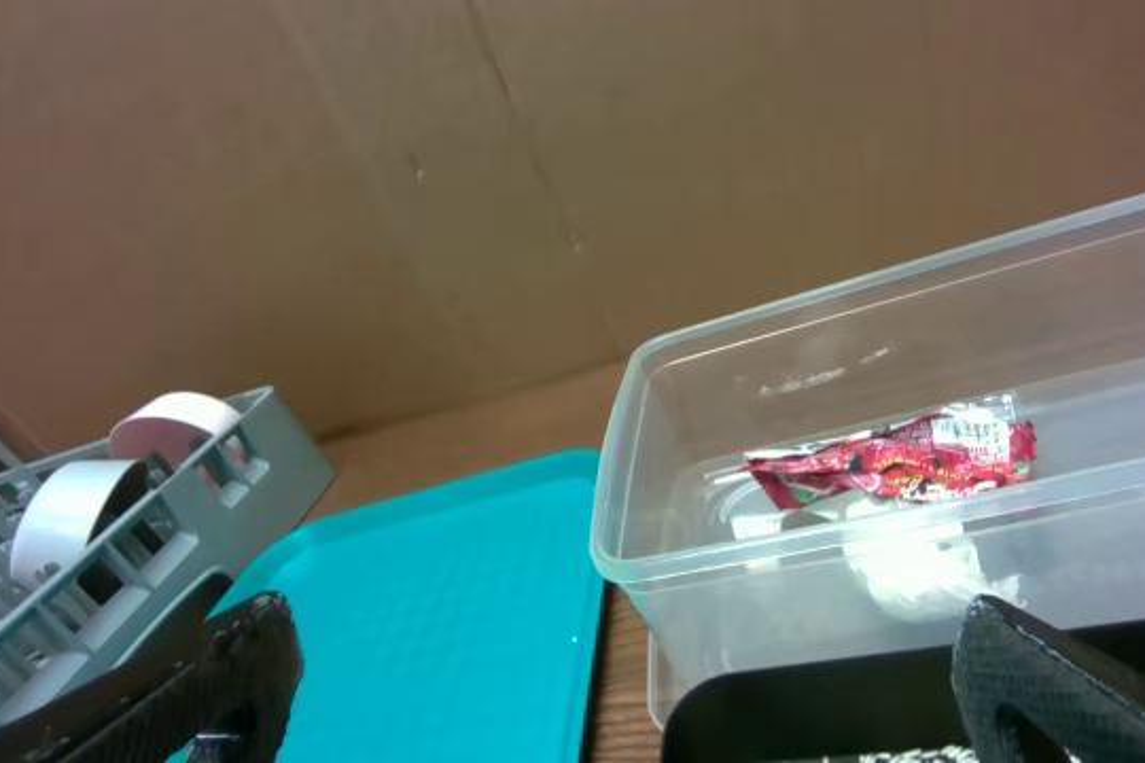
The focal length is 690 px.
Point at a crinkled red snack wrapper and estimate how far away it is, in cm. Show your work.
Location: (957, 454)
Opposite edges: (768, 495), (1033, 435)
Size in the image = sqrt((1033 - 768)**2 + (495 - 435)**2) = 272 px
Real size ~ 12.6 cm
Depth = focal length * real size / size in the image = 690 * 12.6 / 272 = 32.0 cm
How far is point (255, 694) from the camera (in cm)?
8.5
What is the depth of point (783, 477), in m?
0.343
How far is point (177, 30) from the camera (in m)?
0.562
